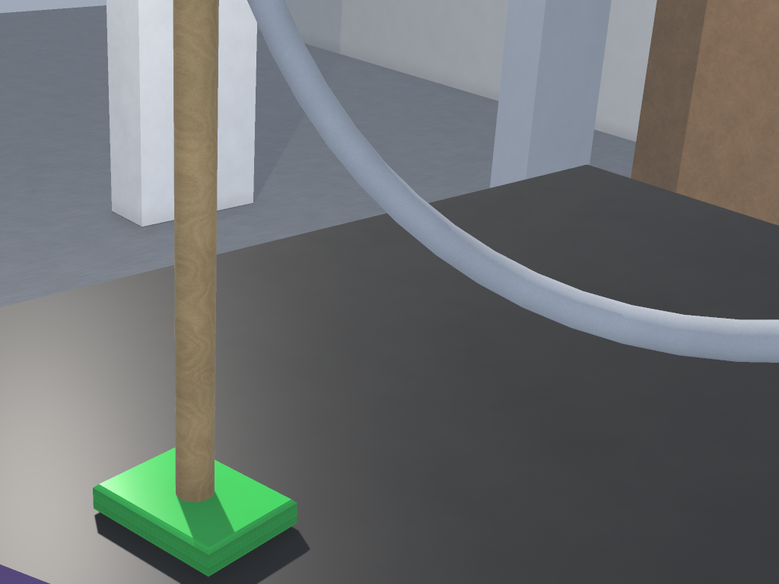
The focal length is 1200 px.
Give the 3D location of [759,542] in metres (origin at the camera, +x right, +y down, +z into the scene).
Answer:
(0.174, 0.118, 0.564)

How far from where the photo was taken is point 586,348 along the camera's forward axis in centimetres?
75.2

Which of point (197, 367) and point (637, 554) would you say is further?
point (637, 554)

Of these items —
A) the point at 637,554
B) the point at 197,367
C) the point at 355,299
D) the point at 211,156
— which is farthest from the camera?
the point at 355,299

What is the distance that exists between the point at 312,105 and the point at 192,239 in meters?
0.091

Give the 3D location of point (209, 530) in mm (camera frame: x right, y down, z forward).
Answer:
(-78, 103, 518)

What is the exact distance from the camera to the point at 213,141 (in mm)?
478

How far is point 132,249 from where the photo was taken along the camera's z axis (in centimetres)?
269.1

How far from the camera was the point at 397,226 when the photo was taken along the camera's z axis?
37.07 inches

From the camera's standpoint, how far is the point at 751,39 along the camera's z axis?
2734mm

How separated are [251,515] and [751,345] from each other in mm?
261

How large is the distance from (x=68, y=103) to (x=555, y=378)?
336.9 centimetres

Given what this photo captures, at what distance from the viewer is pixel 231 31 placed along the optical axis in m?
2.811

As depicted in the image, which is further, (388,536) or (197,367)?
(388,536)

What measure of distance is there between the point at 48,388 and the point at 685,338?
40.7cm

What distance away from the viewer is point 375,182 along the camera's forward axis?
422 millimetres

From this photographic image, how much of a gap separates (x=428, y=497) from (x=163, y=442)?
140mm

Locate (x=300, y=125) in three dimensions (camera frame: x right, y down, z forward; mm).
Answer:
(-278, -524, 3763)

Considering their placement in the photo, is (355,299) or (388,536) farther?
(355,299)

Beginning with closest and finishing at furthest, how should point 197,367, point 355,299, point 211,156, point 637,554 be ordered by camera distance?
point 211,156 → point 197,367 → point 637,554 → point 355,299

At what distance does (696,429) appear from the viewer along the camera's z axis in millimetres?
664

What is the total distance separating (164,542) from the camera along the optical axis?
0.523 m

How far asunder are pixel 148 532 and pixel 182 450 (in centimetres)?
3.9
